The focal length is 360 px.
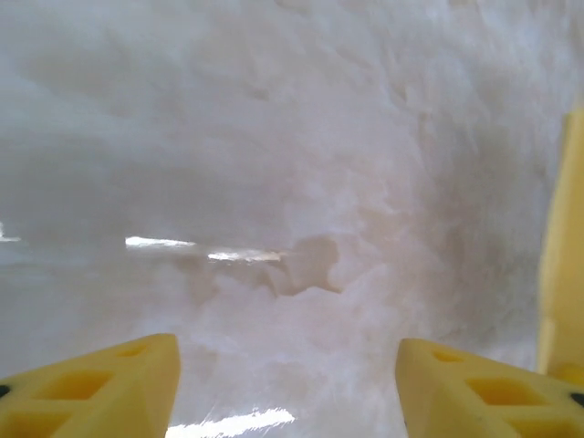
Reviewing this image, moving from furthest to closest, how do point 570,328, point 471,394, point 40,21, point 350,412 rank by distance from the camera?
point 350,412
point 570,328
point 40,21
point 471,394

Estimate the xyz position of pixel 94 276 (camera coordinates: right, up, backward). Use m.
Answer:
(-0.065, -0.018, -0.120)

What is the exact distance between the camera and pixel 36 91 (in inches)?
4.40

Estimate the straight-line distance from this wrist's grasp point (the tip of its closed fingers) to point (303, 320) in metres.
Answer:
0.07

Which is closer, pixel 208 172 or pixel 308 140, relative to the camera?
pixel 208 172

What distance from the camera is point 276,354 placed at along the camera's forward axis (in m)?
0.15

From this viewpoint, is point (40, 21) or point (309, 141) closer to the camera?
point (40, 21)

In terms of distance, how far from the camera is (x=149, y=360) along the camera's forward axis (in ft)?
0.25

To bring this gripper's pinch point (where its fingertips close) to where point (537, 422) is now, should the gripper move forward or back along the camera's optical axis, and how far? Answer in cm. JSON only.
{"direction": "back", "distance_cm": 3.6}

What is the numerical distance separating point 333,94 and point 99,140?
4.12 inches

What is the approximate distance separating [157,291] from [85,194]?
0.136ft

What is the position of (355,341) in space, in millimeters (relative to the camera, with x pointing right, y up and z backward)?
(34, -59, -176)

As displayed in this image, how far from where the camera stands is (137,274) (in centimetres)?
12.7

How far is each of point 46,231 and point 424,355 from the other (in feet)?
0.38

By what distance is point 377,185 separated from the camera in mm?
184

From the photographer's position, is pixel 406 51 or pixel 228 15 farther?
pixel 406 51

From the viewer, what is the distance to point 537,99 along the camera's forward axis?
266 millimetres

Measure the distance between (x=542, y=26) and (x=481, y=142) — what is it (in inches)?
4.96

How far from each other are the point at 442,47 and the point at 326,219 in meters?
0.13

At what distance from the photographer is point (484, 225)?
230 mm

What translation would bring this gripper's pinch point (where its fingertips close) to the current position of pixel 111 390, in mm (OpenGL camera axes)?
(-32, 4, 31)

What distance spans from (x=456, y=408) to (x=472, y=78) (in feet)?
0.73

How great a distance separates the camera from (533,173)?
0.26 meters

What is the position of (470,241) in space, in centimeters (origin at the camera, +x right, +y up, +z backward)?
(11.5, -1.2, -22.3)

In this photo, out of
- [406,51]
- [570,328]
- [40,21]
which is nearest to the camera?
[40,21]

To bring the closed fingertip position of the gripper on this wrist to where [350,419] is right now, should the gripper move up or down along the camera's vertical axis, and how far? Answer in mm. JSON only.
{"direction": "down", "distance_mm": 62}

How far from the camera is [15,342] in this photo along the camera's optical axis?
0.11m
